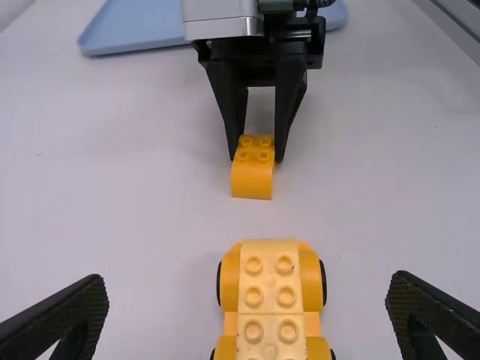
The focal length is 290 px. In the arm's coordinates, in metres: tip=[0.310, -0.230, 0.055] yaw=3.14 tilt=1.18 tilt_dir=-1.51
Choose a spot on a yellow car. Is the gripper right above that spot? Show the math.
Yellow car: pixel (270, 289)
Going straight down, the gripper lands at: (265, 331)
Offset right in the picture ≈ 0.004 m
Offset up in the picture ≈ 0.020 m
Picture right, in the arm's axes = (cos(yaw), sin(yaw)) = (cos(3.14), sin(3.14)) = (-1.000, 0.002)
Picture up, in the arm's axes = (-sin(yaw), cos(yaw)) = (-0.002, -1.000)
Move = offset right × picture right + offset up × picture up = 0.004 × (-1.000, 0.002) + 0.020 × (-0.002, -1.000) = (-0.004, -0.020) m
Goal = tip + move = (0.310, -0.230) + (-0.004, -0.020) = (0.306, -0.250) m
Distance to move = √((-0.004)² + (-0.020)²) = 0.02040 m
Lined up (within 0.02 m)? 0.02040 ≥ 0.02, so no
